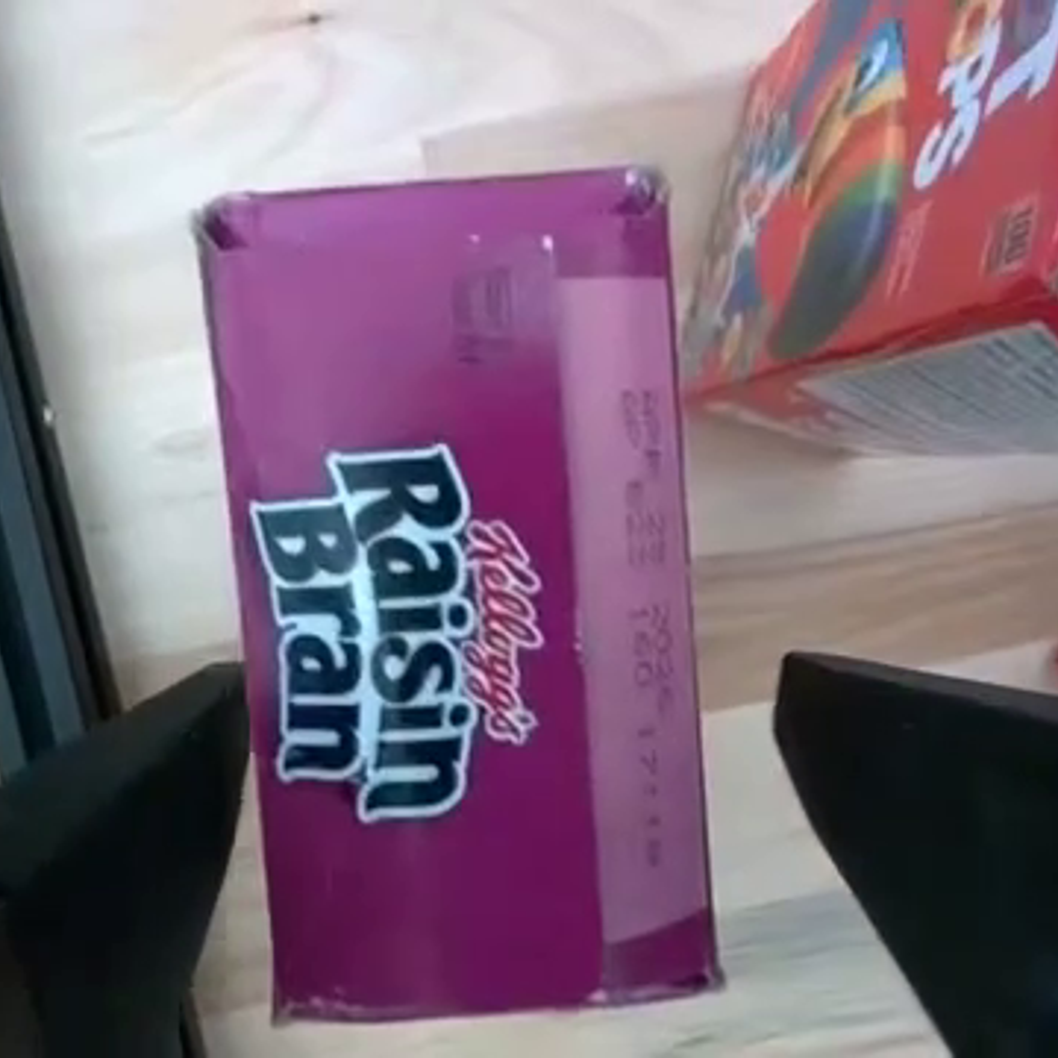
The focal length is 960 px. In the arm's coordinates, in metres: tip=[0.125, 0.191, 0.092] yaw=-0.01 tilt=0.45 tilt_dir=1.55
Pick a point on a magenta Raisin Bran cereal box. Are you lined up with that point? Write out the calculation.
Magenta Raisin Bran cereal box: at (445, 333)
Where the gripper would land: (510, 704)
Offset right in the picture ~ -0.008 m
Offset up in the picture ~ 0.032 m
Picture right, in the arm's axes = (cos(yaw), sin(yaw)) = (cos(-0.01), sin(-0.01)) = (1.000, -0.010)
Picture up, in the arm's axes = (-sin(yaw), cos(yaw)) = (0.010, 1.000)
Move = offset right * picture right + offset up * picture up = -0.008 * (1.000, -0.010) + 0.032 * (0.010, 1.000) = (-0.008, 0.032) m
Target = tip + move = (0.125, 0.191) + (-0.008, 0.032) = (0.117, 0.223) m
Distance to move = sqrt((-0.008)**2 + 0.032**2) = 0.033 m
Lined up (within 0.02 m)? 0.033 >= 0.02, so no
